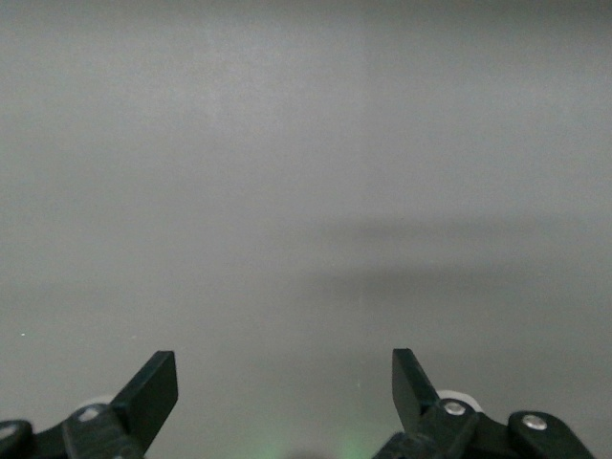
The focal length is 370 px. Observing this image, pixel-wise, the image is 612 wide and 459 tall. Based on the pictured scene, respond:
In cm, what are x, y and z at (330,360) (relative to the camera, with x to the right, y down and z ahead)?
(3.6, 21.4, 62.5)

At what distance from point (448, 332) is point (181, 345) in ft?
1.470

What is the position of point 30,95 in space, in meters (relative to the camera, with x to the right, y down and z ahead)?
(-0.401, -0.199, 0.529)

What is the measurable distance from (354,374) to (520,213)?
372 millimetres

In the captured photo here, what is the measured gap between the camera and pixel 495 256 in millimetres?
577

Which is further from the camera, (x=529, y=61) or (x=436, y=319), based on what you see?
(x=436, y=319)

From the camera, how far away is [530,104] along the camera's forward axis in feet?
1.713

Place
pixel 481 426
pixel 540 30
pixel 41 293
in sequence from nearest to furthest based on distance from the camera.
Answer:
pixel 481 426
pixel 540 30
pixel 41 293

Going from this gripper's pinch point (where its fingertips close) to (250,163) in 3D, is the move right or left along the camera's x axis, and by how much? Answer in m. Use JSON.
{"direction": "left", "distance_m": 0.077}

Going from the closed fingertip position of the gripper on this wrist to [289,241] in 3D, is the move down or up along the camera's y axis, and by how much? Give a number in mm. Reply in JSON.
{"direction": "up", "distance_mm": 50}

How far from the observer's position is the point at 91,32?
1.665ft

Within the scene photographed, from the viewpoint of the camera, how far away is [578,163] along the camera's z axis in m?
0.541

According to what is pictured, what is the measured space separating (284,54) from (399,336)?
46.7cm

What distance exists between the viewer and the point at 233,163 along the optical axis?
54.8cm

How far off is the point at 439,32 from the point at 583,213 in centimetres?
34.7

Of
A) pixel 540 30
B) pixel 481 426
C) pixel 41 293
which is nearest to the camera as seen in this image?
pixel 481 426

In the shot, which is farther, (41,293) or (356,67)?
(41,293)

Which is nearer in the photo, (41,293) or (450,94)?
(450,94)

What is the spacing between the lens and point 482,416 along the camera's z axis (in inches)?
4.21

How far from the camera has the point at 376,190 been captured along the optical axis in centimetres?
55.5

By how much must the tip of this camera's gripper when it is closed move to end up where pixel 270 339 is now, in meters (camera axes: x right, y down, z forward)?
(-0.054, 0.115, 0.454)

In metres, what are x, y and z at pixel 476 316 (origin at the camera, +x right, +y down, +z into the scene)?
(0.274, 0.135, 0.602)

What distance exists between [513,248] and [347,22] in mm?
415

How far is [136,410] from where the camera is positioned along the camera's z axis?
0.117 metres

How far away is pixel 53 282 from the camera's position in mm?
599

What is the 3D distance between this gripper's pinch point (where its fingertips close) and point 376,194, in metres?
0.425

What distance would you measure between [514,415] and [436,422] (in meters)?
0.022
